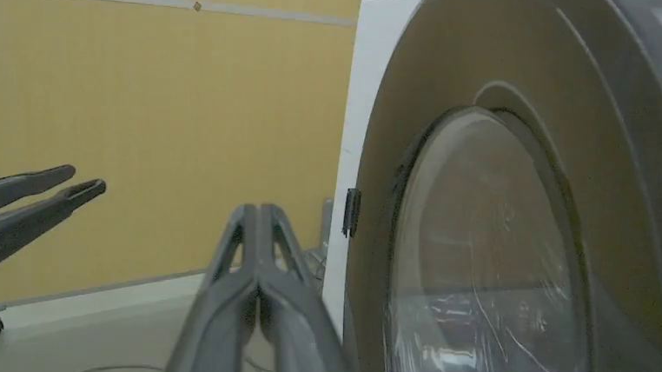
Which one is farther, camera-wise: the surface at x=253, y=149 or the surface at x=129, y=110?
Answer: surface at x=253, y=149
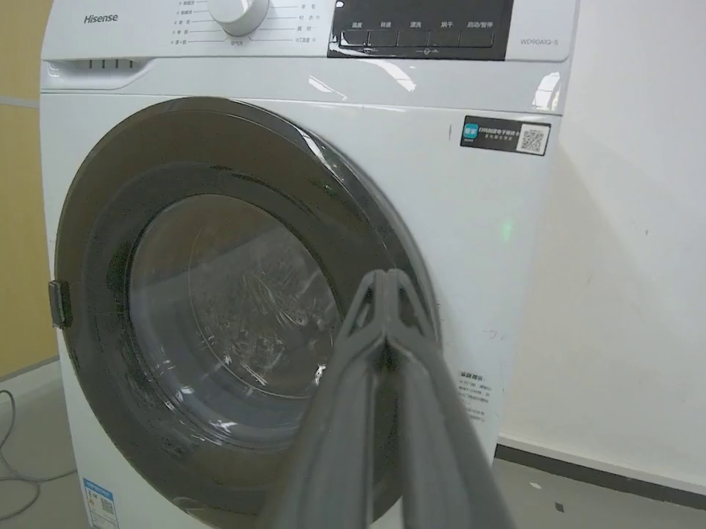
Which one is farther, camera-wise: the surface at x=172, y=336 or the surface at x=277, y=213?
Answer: surface at x=172, y=336
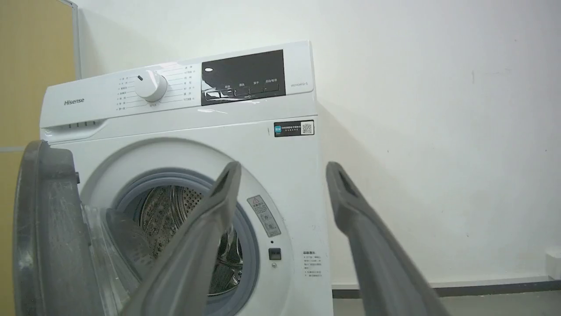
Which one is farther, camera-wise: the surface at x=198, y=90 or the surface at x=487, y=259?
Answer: surface at x=487, y=259
